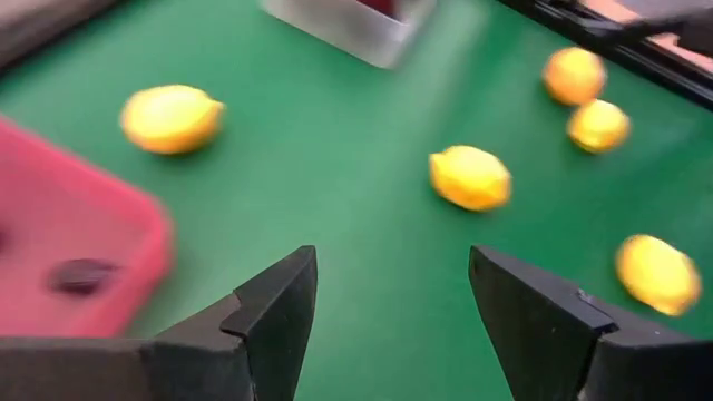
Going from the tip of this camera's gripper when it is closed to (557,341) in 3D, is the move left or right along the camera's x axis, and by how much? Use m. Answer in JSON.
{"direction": "right", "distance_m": 0.026}

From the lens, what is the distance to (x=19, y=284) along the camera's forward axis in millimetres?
244

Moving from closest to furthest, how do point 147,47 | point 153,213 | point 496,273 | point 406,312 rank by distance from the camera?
point 496,273
point 153,213
point 406,312
point 147,47

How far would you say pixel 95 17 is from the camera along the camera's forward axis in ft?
1.18

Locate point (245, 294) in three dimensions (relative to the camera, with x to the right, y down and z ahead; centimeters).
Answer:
(-2.3, 1.9, 7.4)

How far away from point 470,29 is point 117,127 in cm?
43.6

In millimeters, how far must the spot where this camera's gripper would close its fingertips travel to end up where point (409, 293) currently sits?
202

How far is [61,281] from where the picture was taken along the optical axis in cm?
24.4

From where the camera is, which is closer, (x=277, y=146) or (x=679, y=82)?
(x=277, y=146)

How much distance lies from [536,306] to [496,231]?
293 millimetres

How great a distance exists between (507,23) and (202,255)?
1.652 feet

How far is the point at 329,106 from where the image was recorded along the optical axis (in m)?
0.37

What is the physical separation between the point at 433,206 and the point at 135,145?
0.893 ft

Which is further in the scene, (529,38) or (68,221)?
(529,38)

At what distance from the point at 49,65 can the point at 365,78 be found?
0.30m

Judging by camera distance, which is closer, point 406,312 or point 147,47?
point 406,312

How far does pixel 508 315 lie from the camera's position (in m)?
0.08

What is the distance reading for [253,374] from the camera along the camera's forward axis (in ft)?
0.20

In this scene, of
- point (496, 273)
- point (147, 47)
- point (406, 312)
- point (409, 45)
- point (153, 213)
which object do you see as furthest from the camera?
point (409, 45)

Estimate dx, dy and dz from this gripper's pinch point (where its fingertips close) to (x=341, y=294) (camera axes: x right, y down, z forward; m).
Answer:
(-0.025, 0.054, 0.180)

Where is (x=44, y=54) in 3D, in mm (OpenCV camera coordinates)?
(-292, -139, 330)

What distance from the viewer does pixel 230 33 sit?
0.39 m

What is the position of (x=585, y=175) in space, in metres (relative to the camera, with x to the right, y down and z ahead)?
(0.257, -0.033, 0.408)

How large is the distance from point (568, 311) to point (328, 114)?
33.1cm

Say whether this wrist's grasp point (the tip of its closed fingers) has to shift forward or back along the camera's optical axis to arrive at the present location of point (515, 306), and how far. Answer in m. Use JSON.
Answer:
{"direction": "back", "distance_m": 0.029}

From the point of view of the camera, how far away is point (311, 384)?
255 mm

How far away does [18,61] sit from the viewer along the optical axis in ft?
1.05
